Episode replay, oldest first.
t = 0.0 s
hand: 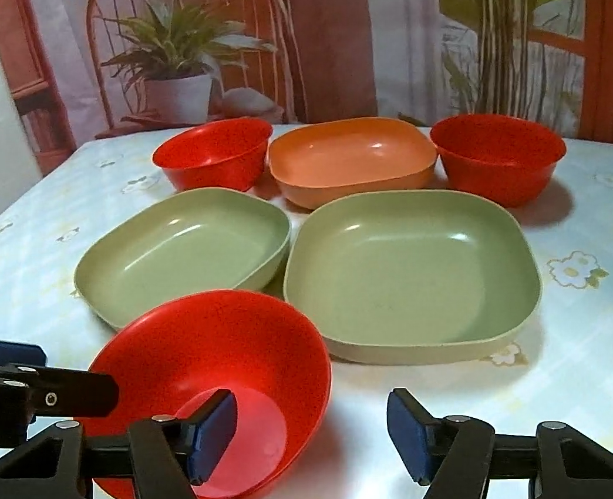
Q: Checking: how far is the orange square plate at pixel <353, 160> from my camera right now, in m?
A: roughly 0.432 m
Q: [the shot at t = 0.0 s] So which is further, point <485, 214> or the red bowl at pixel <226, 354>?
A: point <485, 214>
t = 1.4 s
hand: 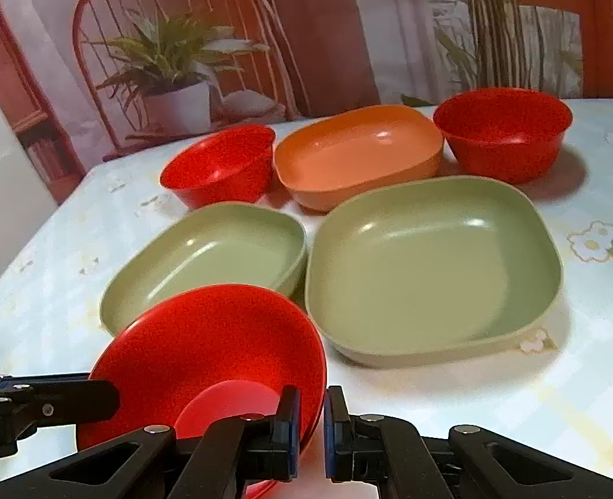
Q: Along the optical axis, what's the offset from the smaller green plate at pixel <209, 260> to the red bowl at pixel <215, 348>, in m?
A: roughly -0.153 m
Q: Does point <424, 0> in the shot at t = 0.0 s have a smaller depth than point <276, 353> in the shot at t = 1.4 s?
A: no
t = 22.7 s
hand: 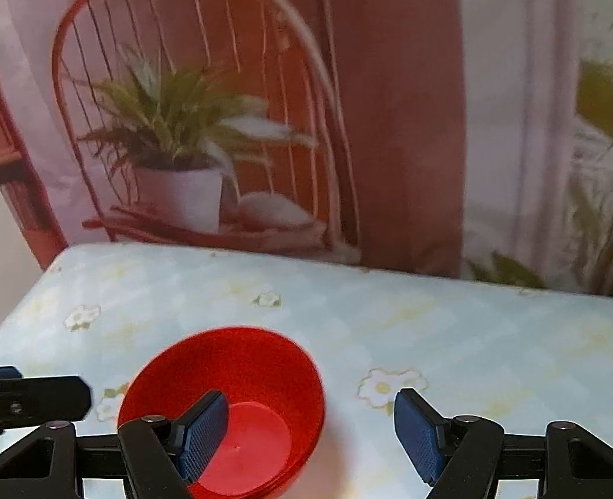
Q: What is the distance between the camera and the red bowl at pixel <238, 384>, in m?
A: roughly 0.274 m
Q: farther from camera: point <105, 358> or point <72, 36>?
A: point <72, 36>
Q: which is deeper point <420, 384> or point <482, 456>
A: point <420, 384>
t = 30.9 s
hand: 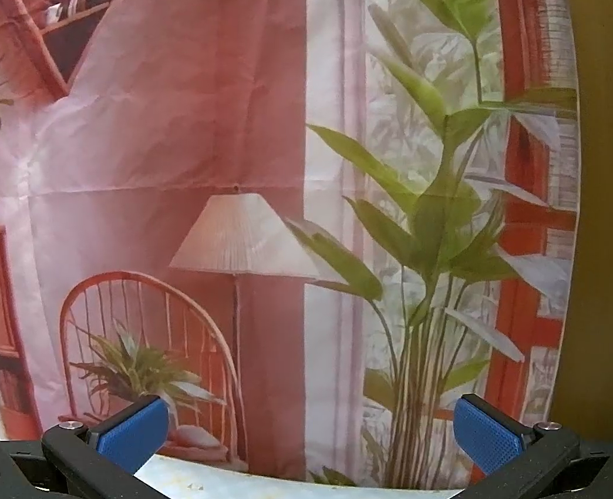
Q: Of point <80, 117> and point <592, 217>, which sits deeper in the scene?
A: point <80, 117>
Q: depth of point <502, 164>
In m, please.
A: roughly 0.559 m
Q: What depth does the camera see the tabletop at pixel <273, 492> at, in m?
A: roughly 0.611 m
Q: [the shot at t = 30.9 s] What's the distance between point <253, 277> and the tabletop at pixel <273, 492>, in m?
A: roughly 0.343 m
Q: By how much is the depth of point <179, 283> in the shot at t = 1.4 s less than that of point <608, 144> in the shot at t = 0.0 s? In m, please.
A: 0.090 m
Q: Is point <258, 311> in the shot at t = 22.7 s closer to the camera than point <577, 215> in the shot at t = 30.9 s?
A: yes
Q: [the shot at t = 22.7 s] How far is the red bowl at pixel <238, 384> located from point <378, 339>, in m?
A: roughly 0.112 m
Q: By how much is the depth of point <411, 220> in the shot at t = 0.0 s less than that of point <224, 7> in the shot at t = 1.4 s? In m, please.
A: 0.257 m
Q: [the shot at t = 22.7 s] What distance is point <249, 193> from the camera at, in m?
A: roughly 0.495 m
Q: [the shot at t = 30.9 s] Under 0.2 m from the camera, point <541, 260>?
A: no
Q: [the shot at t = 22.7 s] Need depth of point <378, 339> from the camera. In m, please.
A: roughly 0.323 m
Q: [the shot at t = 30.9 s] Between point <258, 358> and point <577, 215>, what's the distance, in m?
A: roughly 0.542 m
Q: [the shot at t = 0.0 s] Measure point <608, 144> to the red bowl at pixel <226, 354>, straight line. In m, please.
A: roughly 0.507 m
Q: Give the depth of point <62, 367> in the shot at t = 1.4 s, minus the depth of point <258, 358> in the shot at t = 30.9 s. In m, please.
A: -0.378 m
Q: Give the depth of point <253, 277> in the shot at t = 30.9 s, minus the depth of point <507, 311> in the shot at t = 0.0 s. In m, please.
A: 0.440 m
